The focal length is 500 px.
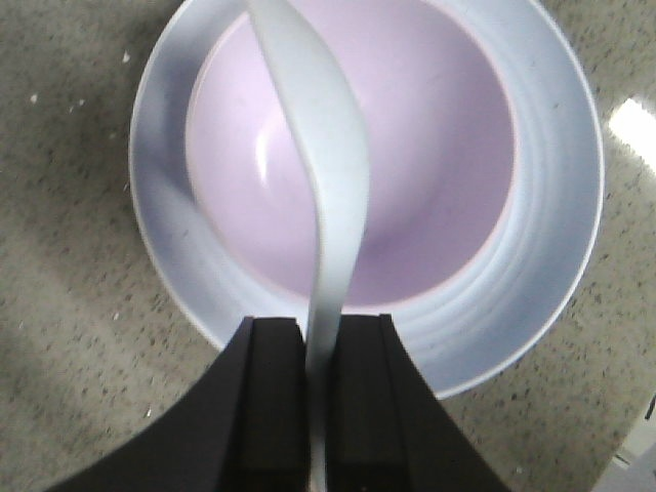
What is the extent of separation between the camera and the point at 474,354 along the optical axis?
0.796 feet

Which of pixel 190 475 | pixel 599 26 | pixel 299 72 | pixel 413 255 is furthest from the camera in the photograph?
pixel 599 26

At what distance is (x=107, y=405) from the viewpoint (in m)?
0.245

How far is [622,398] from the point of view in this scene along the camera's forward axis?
0.278 meters

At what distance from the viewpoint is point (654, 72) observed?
0.991 feet

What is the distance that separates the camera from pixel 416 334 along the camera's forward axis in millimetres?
251

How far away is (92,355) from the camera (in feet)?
0.810

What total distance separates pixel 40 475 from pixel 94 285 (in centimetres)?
9.0

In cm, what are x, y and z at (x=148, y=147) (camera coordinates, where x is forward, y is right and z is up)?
(23.1, -7.7, 3.6)

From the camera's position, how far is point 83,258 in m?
0.251

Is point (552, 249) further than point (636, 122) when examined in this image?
No

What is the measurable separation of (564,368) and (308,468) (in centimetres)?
24.6

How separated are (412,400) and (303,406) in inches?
0.74

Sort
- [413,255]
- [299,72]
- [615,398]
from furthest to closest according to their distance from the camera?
[615,398] → [413,255] → [299,72]

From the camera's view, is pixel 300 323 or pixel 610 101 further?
pixel 610 101

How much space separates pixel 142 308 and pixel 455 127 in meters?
0.173

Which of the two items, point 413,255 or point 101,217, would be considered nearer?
point 413,255

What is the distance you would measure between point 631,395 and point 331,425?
26.7 centimetres

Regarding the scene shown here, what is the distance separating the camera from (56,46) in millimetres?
262

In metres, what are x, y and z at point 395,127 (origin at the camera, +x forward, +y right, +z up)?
(0.255, 0.040, 0.049)

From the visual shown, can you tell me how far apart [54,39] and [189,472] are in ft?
0.861

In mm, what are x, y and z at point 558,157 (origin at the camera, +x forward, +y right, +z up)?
(265, 126, 36)

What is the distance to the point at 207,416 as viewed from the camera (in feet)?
0.255
